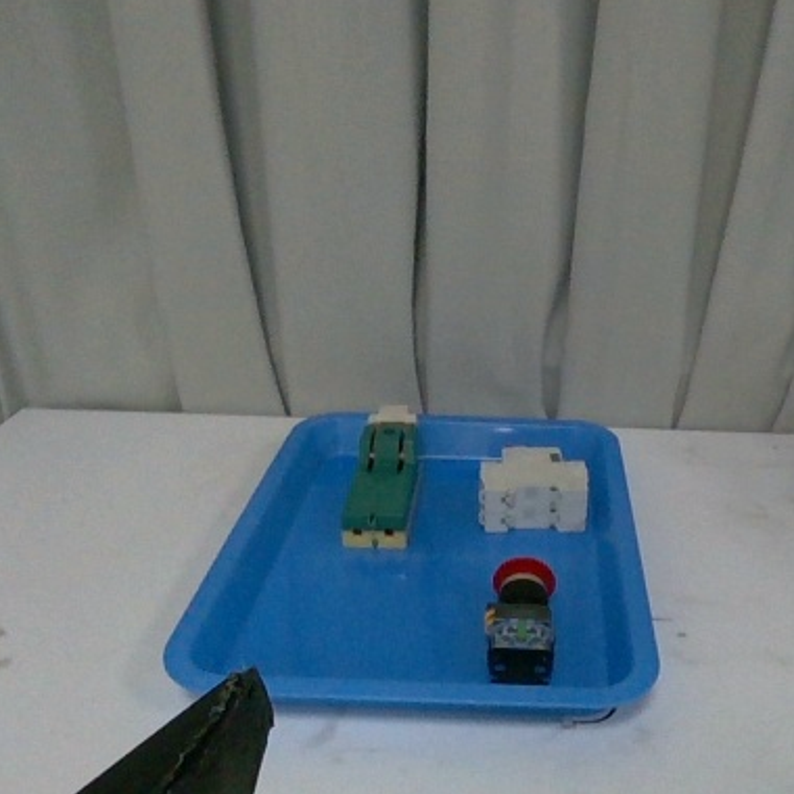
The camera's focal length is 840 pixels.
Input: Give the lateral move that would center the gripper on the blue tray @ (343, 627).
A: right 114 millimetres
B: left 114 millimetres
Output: B
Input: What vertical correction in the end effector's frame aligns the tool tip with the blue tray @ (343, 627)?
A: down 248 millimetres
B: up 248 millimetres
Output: A
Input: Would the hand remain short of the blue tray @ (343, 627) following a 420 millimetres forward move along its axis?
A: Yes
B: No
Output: B
